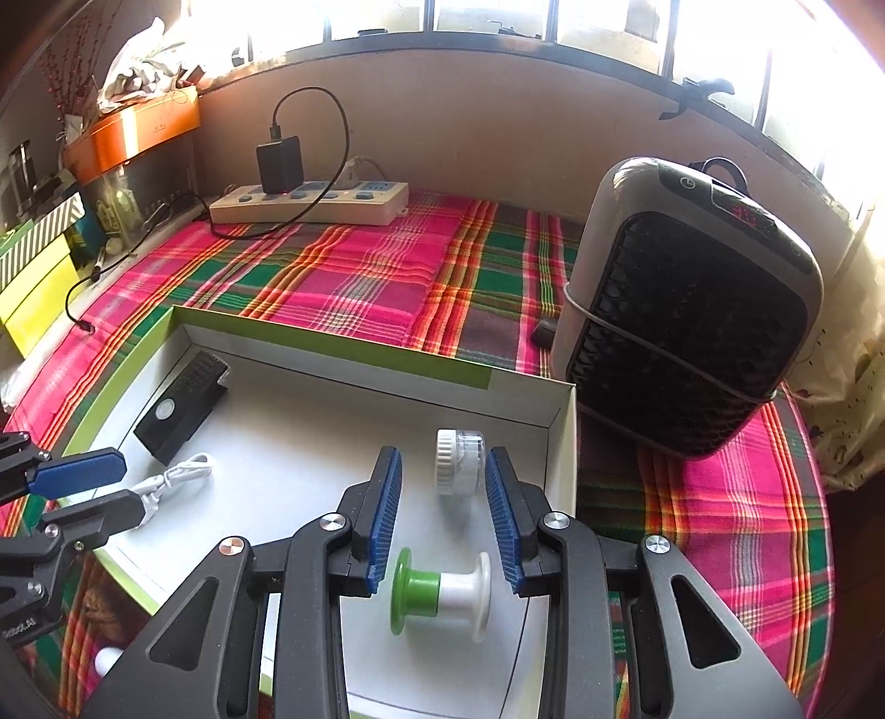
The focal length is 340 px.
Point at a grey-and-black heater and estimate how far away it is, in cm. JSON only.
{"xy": [686, 309], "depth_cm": 10.4}
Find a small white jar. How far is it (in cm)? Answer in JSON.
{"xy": [458, 464], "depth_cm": 12.3}
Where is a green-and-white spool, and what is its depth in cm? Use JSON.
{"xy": [442, 592], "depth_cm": 9.1}
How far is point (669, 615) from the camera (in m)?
0.042
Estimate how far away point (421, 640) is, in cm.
9.9
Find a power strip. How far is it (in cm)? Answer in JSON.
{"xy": [306, 197], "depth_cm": 31.6}
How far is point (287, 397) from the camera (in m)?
0.170
